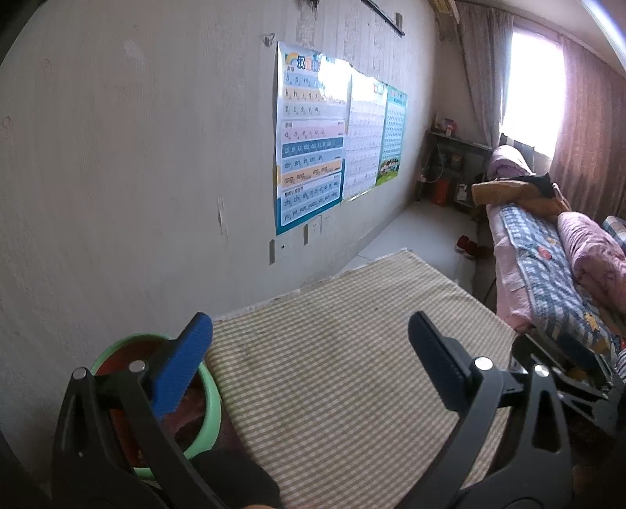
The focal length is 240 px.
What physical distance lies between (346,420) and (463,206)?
248.9 cm

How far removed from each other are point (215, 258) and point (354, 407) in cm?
48.3

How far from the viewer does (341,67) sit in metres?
0.68

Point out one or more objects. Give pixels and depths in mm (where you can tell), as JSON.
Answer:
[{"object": "green bin", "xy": [210, 395], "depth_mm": 253}, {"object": "wall", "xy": [117, 176], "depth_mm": 317}, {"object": "bed", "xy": [548, 265]}, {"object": "checked cloth", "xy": [333, 372], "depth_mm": 328}]

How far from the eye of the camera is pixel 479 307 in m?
0.44

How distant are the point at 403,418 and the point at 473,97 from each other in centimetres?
278.6

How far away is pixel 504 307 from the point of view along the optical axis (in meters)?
0.48

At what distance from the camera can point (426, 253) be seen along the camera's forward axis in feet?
4.84

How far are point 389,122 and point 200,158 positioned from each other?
1106mm

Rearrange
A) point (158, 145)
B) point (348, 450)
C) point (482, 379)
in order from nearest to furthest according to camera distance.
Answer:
point (482, 379) → point (348, 450) → point (158, 145)

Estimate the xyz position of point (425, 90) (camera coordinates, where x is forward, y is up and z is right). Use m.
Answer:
(1.542, 1.313, 0.951)

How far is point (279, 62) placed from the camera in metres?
0.49

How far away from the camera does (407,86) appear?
121.5 centimetres

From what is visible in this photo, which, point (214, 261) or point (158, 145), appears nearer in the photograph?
point (158, 145)

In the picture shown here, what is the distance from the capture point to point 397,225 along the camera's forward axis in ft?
5.86

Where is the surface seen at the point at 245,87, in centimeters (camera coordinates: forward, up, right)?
(45.8, 37.2, -15.5)

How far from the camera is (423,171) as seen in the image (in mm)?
2167

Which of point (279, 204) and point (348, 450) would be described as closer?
point (348, 450)
